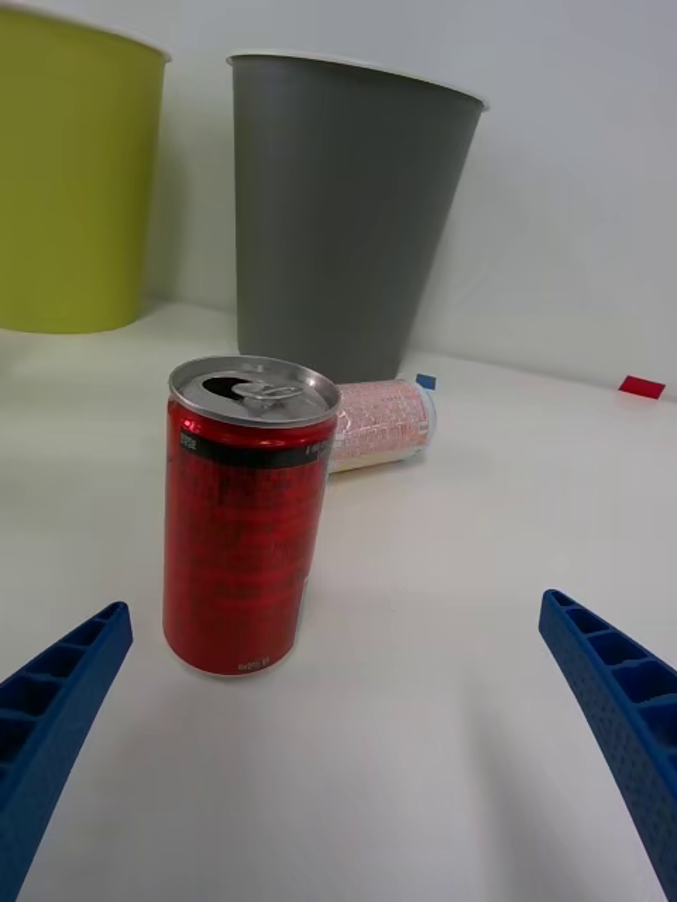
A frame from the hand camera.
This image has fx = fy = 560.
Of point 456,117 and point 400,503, point 400,503 is lower.
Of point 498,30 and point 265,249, point 265,249 is lower.
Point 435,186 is 0.17 meters above the work surface.
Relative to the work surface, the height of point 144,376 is 0.00 meters.
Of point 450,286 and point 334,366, point 334,366 is lower.
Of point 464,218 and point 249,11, point 249,11 is higher.
